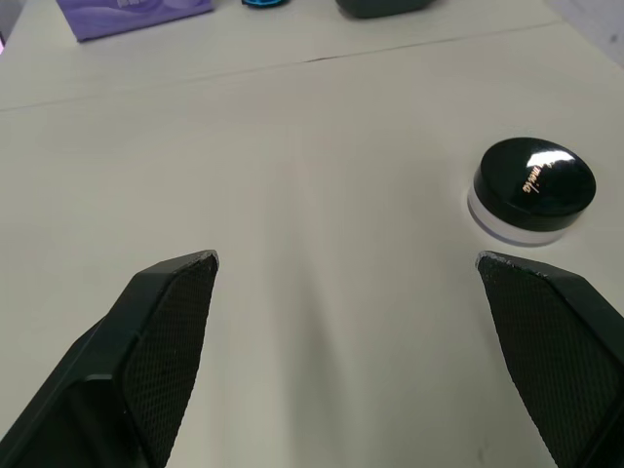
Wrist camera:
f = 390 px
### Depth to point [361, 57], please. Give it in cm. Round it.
It's about 28 centimetres away.

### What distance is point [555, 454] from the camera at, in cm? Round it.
The depth is 7 centimetres.

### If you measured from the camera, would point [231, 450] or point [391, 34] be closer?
Closer: point [231, 450]

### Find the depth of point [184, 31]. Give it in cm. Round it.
Around 32 centimetres.

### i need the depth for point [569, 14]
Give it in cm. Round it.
It's roughly 29 centimetres from the lens.

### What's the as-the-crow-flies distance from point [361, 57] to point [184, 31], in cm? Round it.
That's roughly 15 centimetres.

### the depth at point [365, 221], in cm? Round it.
That's 19 centimetres.

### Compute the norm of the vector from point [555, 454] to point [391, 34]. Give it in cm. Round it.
It comes to 30 centimetres.

